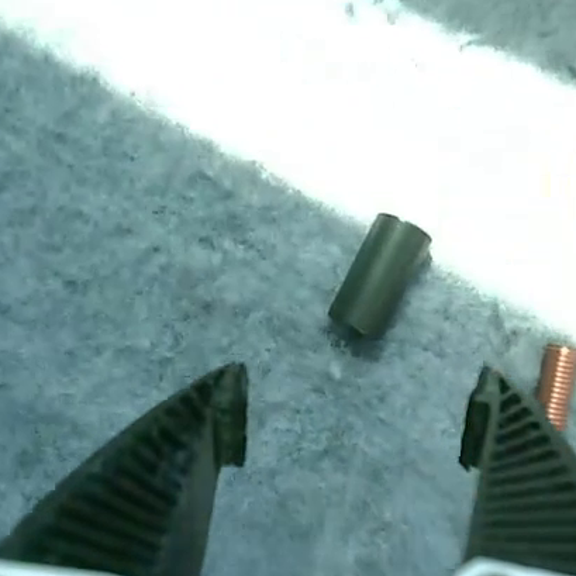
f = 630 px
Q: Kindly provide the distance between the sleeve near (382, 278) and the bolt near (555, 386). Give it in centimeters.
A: Close to 5.7 cm.
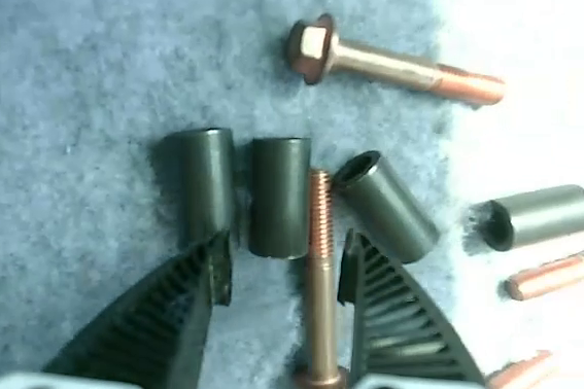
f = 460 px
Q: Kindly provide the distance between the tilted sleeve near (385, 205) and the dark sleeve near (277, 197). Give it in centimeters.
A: Close to 3.3 cm.
